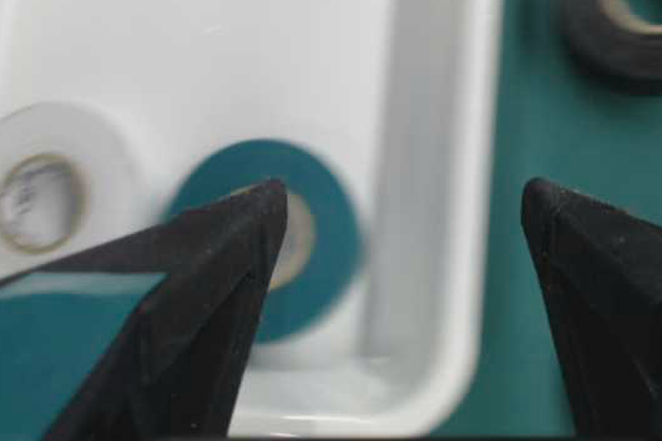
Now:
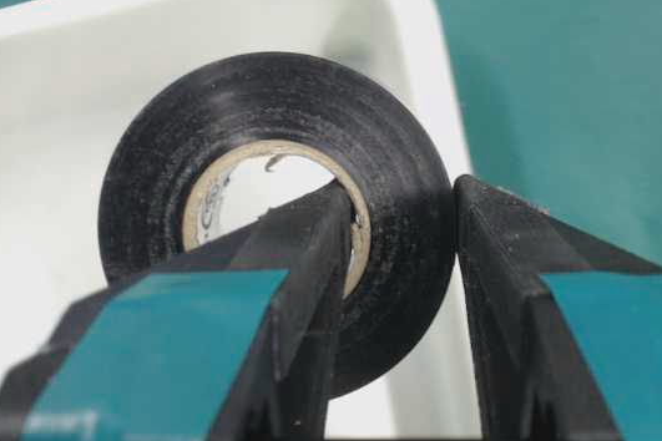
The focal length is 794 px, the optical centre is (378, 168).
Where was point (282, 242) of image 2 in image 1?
on the gripper
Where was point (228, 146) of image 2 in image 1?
out of view
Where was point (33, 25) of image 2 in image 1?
out of view
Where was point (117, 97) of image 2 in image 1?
out of view
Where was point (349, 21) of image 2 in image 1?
out of view
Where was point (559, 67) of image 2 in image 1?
out of view
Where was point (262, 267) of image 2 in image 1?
on the gripper
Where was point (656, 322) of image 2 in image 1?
on the gripper
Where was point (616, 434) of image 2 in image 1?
on the gripper
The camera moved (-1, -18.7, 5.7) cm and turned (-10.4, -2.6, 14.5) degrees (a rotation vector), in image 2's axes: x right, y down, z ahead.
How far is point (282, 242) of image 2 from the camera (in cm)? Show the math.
Match in image 1: it moves with the camera, so can't triangulate
Estimated depth: about 12.0 cm
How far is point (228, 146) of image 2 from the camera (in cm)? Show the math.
Match in image 1: out of view, so can't triangulate
Estimated depth: about 14.3 cm
